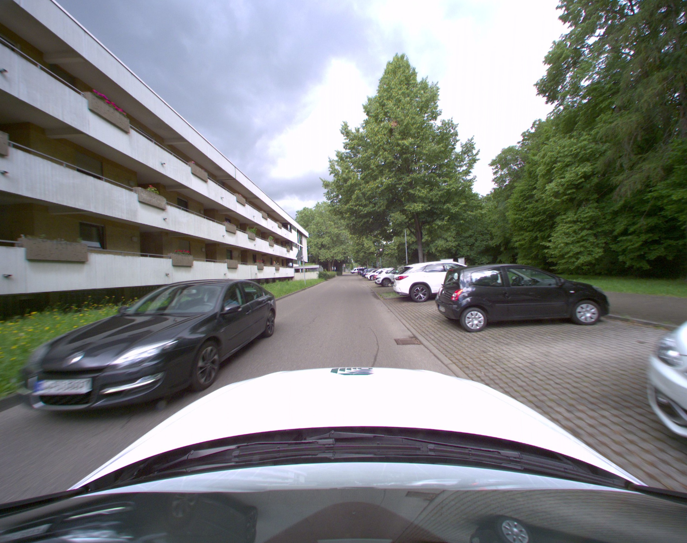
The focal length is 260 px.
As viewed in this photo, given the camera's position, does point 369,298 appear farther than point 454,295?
Yes

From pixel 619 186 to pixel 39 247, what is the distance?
23.6m

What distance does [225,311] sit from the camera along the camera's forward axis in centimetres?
408

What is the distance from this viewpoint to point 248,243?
2298 centimetres

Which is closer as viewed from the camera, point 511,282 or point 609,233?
point 511,282

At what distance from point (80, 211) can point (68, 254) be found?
185 cm

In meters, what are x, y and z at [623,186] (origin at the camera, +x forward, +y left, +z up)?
(12.58, -13.45, 4.01)

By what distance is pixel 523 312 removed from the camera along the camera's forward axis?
223 inches

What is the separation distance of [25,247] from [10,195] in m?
1.92

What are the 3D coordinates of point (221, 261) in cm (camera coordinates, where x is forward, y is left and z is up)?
(1828, 900, 61)

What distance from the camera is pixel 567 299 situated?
5.57 metres

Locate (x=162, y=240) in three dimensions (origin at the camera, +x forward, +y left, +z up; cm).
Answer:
(1454, 1052, 165)

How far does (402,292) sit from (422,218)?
432cm

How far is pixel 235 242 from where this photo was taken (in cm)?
2038

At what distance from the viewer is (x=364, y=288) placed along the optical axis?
2224cm

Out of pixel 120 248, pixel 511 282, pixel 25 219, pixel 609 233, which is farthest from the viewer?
pixel 609 233

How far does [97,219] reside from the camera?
35.5 feet

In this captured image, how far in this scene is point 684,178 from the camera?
9.58 metres

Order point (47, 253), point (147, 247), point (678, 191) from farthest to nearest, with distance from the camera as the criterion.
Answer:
point (147, 247) → point (678, 191) → point (47, 253)

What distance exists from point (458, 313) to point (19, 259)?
38.4 ft

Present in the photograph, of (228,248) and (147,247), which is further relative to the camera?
(228,248)

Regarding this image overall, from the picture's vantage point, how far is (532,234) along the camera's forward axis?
79.2ft

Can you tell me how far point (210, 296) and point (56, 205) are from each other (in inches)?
311
